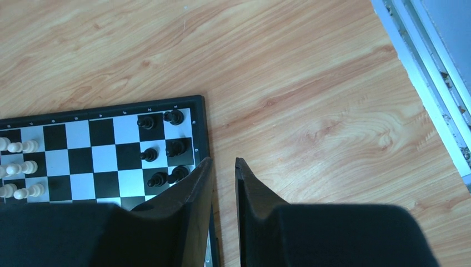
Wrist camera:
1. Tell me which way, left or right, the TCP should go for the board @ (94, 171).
left
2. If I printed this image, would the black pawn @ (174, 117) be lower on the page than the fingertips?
no
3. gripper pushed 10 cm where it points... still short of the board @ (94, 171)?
no
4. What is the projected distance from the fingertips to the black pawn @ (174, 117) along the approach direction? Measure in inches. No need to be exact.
4 in
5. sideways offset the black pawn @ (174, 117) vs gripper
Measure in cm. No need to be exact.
6 cm to the left
